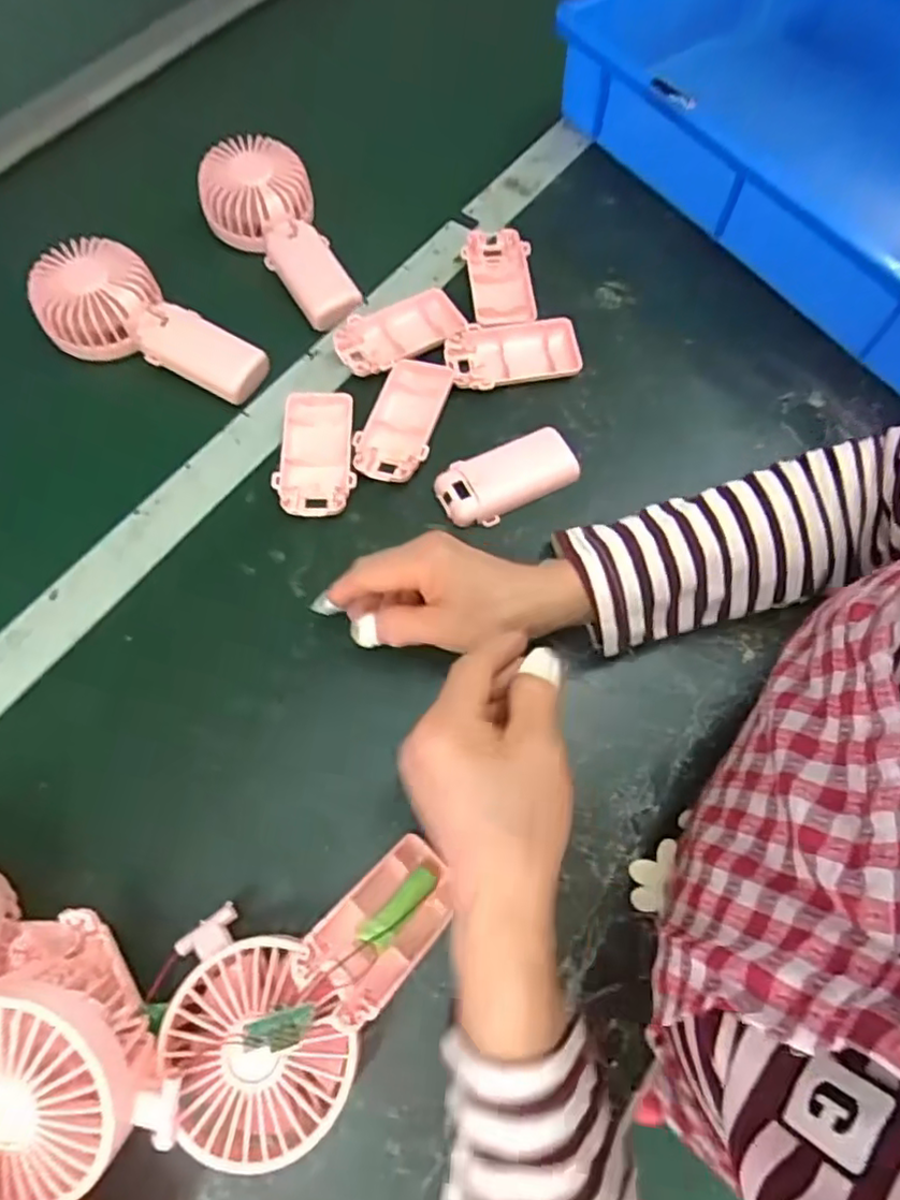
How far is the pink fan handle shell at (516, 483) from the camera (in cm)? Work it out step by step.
Endpoints: (443, 509), (569, 446)
True size: about 9.7 cm
Size in pixels = sqrt((569 - 443)^2 + (509 - 446)^2) = 141 px
Focal length: about 660 px
Depth = focal length * true size / size in pixels = 660 * 9.7 / 141 = 45.4 cm
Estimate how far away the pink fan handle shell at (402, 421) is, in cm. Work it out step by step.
Endpoints: (421, 361), (378, 481)
True size: about 9.0 cm
Size in pixels = sqrt((421 - 378)^2 + (481 - 361)^2) = 127 px
Depth = focal length * true size / size in pixels = 660 * 9.0 / 127 = 46.8 cm
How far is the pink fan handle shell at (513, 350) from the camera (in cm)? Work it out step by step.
Endpoints: (445, 363), (577, 341)
True size: about 10.1 cm
Size in pixels = sqrt((577 - 445)^2 + (363 - 341)^2) = 134 px
Depth = focal length * true size / size in pixels = 660 * 10.1 / 134 = 49.7 cm
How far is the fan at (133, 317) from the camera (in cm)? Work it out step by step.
Endpoints: (42, 254), (239, 406)
True size: about 19.3 cm
Size in pixels = sqrt((239 - 42)^2 + (406 - 254)^2) = 249 px
Depth = focal length * true size / size in pixels = 660 * 19.3 / 249 = 51.2 cm
